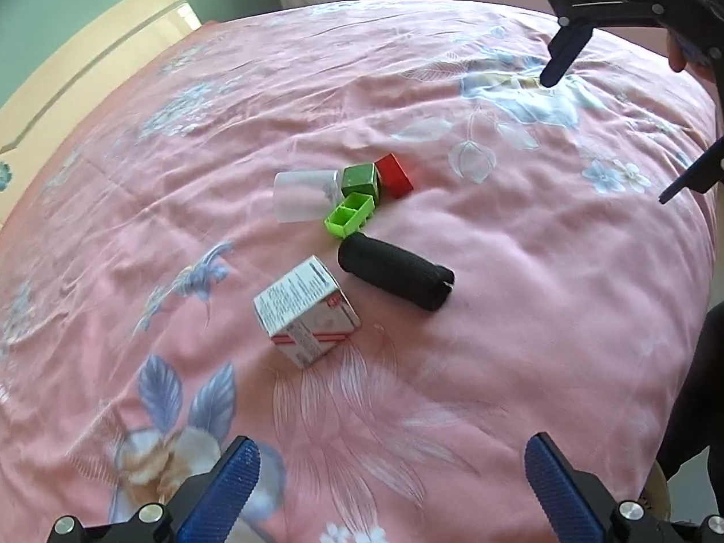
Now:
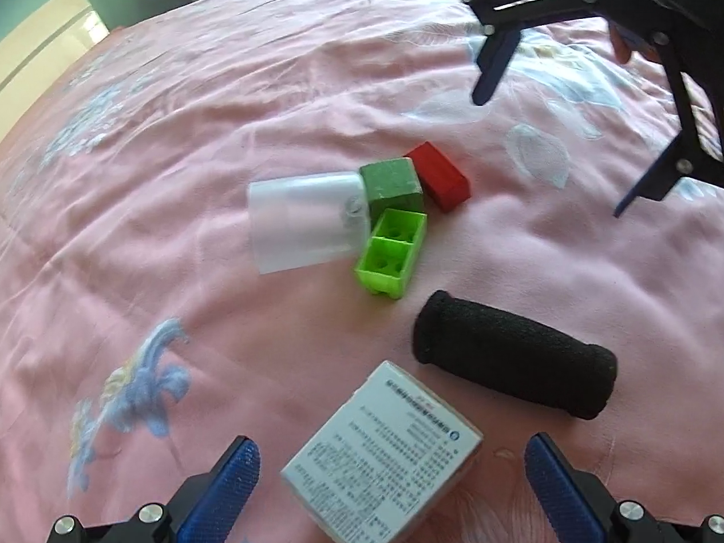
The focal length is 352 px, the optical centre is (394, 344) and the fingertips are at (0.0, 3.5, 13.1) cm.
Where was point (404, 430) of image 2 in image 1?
[308, 282]
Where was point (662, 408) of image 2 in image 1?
[507, 323]
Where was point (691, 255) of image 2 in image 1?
[585, 231]
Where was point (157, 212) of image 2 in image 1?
[229, 184]
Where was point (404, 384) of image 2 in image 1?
[316, 264]
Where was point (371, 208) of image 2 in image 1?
[343, 191]
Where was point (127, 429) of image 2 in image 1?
[185, 295]
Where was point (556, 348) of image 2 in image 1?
[407, 264]
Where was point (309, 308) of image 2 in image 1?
[301, 243]
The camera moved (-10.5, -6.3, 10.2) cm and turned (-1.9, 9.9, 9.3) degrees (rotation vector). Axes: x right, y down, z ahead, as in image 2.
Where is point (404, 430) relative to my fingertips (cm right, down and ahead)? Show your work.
Match in image 1: (308, 282)
Lens distortion: small
Without the rotation = (308, 282) rotated by (1.9, -9.9, -9.3) degrees = (229, 287)
Parallax in x = 229 - 404 = -175 px
Pixels from centre = 229 - 394 = -165 px
Depth = (focal length · move right - pixels from centre · move ahead) / parallax = (352 · (-10.5) - (-165) · 10.2) / (-175) = (-3696 - (-1683)) / (-175) = -2013 / (-175) = 11.5 cm
Right of the camera = (x - centre x) · depth / focal length = (404 - 394) · 11.5 / 352 = 0.3 cm
Down from the camera = (y - centre y) · depth / focal length = (430 - 344) · 11.5 / 352 = 2.8 cm
From the fingertips = (right, down, depth) - fingertips = (0.3, 2.8, 11.5) - (0.0, 3.5, 13.1) = (0.3, -0.7, -1.6) cm
Between the fingers? maybe
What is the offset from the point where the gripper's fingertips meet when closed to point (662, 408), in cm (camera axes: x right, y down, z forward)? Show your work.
Match in image 1: (507, 323)
Lens distortion: too large to triangulate
Estimated depth ≈ 13.9 cm
Right of the camera ≈ 13.7 cm
Down from the camera ≈ 3.3 cm
From the fingertips = (right, down, depth) - fingertips = (13.7, 3.3, 13.9) - (0.0, 3.5, 13.1) = (13.7, -0.2, 0.8) cm
Between the fingers? no
